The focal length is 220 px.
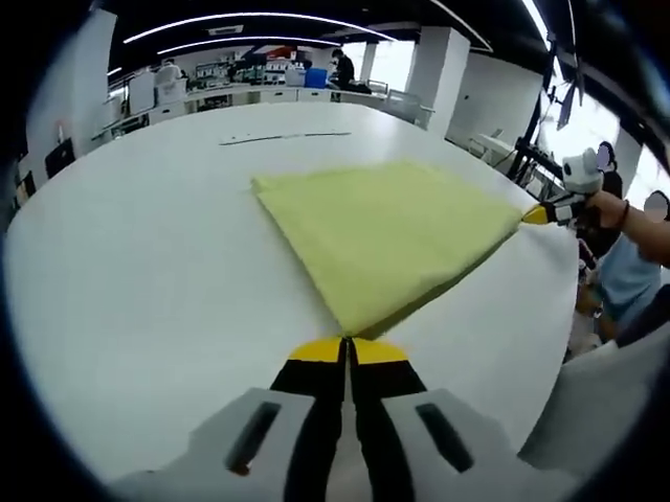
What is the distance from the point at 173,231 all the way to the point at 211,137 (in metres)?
0.338

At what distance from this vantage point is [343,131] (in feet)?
1.594

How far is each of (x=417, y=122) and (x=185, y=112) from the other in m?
2.632

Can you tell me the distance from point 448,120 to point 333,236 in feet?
16.321

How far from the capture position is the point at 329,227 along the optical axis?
0.654ft

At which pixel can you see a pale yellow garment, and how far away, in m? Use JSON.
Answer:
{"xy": [388, 226], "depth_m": 0.211}

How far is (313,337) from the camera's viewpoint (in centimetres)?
12.8

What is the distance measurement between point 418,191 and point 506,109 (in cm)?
510.5

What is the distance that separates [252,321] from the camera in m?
0.127

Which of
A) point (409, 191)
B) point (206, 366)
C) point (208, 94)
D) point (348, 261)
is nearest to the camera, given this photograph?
point (206, 366)

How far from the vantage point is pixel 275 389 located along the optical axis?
6.6cm

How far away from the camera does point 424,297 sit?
0.161 meters

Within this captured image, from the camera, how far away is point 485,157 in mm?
1904

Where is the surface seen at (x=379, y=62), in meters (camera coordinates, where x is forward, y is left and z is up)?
(4.445, -0.941, 5.041)

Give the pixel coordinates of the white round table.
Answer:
(137,272)

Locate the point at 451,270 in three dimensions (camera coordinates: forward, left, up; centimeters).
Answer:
(18.1, -9.5, -2.2)

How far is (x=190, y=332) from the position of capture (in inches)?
4.33

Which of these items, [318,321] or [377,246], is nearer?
[318,321]

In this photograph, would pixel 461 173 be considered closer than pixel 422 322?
No
